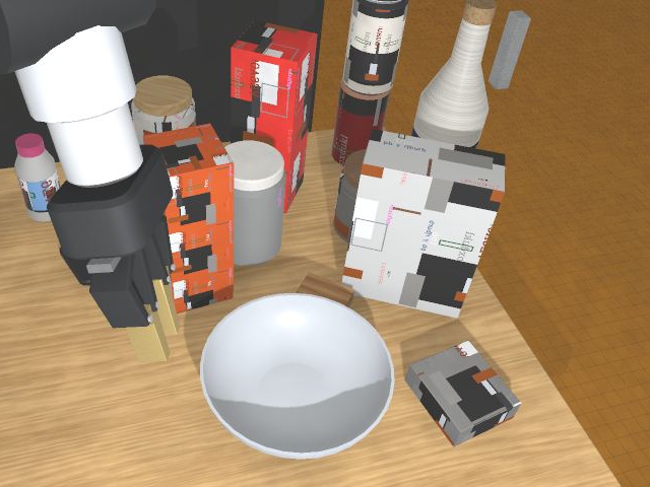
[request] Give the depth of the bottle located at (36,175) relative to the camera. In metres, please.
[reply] 0.767
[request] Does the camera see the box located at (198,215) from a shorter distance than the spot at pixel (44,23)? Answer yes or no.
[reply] no
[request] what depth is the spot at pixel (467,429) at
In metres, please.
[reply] 0.639
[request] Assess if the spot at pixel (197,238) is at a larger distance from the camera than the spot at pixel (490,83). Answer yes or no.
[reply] no
